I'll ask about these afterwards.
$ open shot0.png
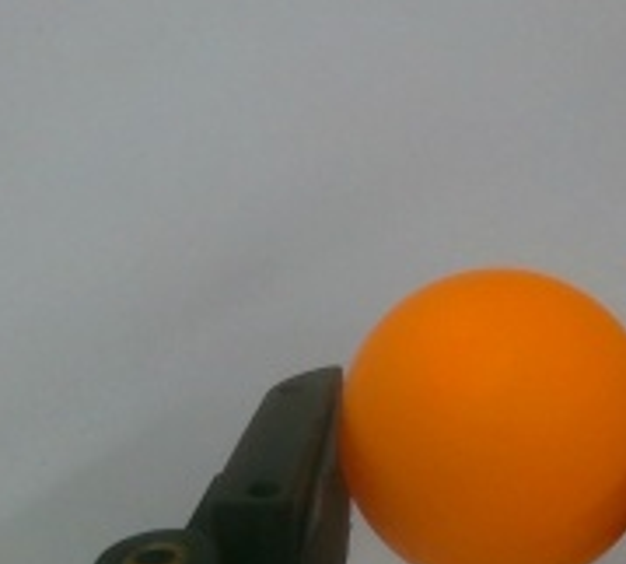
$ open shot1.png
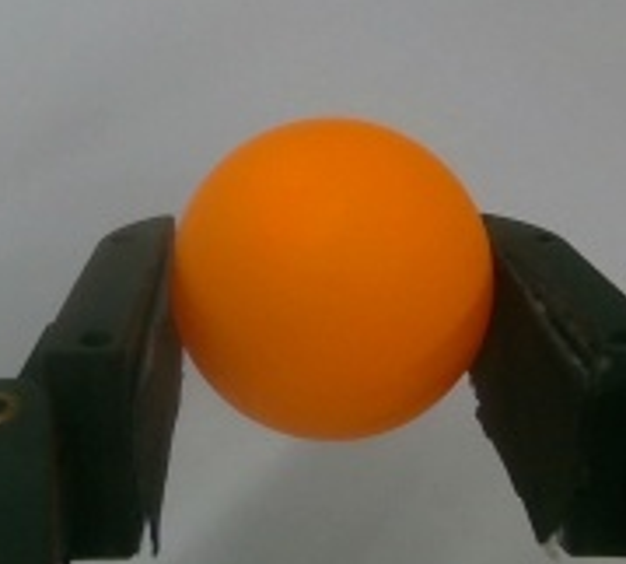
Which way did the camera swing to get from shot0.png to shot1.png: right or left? right
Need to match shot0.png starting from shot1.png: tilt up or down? up
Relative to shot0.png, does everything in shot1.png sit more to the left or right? left
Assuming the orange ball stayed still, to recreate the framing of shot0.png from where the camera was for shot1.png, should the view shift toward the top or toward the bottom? toward the top
